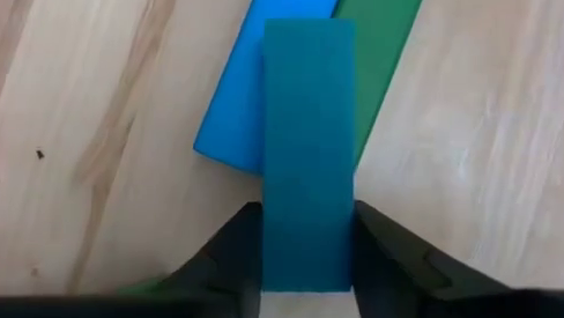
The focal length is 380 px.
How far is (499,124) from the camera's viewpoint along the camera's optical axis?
0.13 meters

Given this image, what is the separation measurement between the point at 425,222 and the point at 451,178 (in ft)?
0.06

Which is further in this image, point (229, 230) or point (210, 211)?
point (210, 211)

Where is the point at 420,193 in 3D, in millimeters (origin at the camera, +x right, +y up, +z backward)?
(46, -12, -127)

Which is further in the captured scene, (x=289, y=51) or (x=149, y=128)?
(x=149, y=128)

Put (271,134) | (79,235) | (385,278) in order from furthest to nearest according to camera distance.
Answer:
(79,235) → (271,134) → (385,278)

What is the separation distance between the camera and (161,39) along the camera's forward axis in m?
0.12

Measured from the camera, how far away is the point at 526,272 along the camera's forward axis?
0.419 feet

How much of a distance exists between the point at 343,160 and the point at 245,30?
0.05 metres

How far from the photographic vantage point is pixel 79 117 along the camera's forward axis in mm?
122

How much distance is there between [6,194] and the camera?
0.12 metres

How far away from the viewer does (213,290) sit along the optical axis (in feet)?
0.20

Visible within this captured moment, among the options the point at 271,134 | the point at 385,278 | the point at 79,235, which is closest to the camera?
the point at 385,278

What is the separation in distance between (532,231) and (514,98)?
0.148 ft

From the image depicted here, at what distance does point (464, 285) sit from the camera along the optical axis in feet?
0.21

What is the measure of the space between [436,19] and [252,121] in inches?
2.92

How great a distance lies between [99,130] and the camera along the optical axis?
0.12 metres

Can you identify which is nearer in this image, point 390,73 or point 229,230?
point 229,230

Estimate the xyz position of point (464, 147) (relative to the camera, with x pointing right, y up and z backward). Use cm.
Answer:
(6.1, 0.4, -12.8)

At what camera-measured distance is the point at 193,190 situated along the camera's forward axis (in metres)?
0.12

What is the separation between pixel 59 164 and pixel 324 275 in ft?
0.30

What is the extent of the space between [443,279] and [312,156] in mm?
44

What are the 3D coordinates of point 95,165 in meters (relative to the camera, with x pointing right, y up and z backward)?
(-0.062, -0.002, -0.122)
